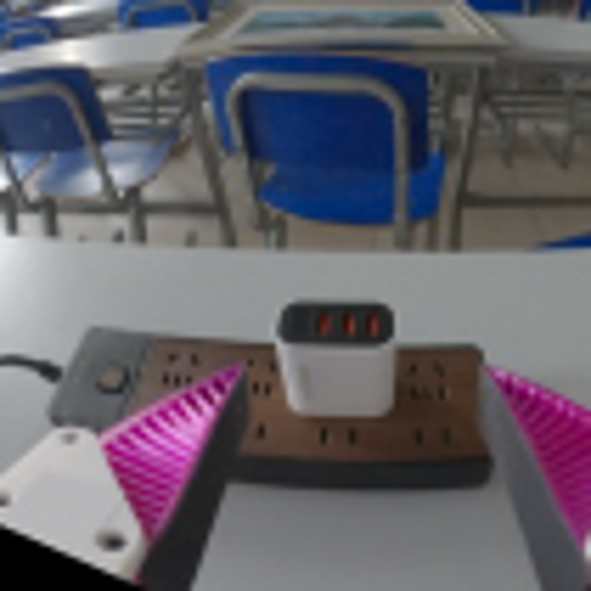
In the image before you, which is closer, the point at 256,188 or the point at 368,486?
the point at 368,486

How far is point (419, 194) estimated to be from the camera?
978 millimetres

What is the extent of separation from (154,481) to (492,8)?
1.803 meters

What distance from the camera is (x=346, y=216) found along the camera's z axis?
37.74 inches

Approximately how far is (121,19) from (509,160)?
1773 mm

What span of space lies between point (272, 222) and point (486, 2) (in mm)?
1153

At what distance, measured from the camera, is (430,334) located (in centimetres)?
29.9

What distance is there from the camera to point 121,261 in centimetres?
38.3

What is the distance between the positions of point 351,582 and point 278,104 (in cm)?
71.0

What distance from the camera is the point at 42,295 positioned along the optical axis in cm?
35.5

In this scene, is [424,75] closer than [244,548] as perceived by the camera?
No

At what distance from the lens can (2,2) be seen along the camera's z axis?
3.439 meters

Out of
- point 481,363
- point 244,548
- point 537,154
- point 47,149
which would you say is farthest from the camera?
point 537,154

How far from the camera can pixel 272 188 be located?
1.055 meters

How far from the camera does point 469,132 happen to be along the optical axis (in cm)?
112.4

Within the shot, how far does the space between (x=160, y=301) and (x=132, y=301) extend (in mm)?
22

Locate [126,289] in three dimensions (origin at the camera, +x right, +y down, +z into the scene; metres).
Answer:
(-0.127, 0.000, 0.356)

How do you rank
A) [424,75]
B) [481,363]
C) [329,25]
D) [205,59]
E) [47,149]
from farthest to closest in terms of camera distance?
[47,149] > [329,25] > [205,59] > [424,75] > [481,363]

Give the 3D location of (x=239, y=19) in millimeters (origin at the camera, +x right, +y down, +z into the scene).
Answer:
(-149, -628, 1015)

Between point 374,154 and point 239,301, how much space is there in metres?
0.517

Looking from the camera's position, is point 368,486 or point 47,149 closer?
point 368,486

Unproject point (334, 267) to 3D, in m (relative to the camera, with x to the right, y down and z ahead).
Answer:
(0.028, -0.020, 0.356)

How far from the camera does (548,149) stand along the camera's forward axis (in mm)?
2044
